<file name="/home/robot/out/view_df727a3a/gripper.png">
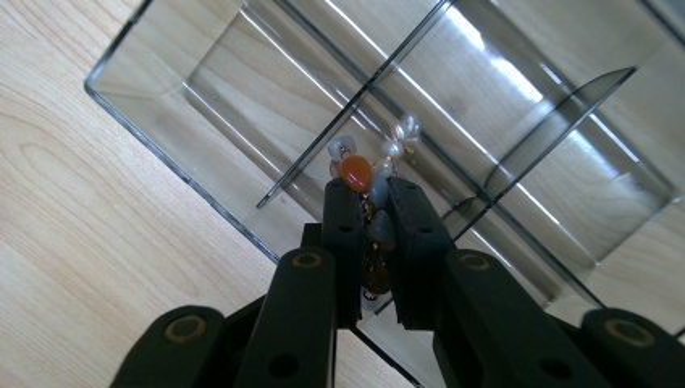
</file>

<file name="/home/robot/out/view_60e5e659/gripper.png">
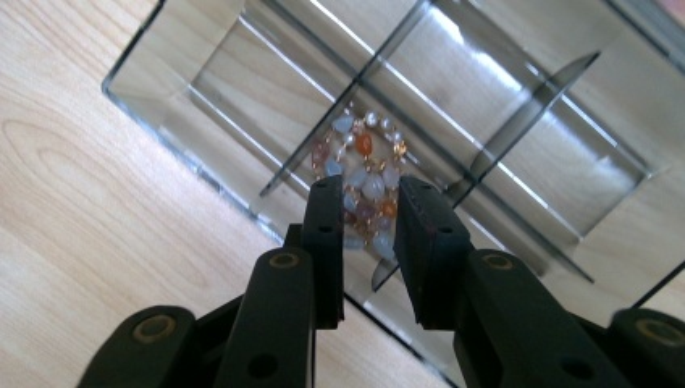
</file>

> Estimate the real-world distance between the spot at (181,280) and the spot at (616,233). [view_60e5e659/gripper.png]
20 cm
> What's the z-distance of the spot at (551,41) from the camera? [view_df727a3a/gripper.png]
13 cm
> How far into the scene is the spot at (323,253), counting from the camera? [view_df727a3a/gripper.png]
8 cm
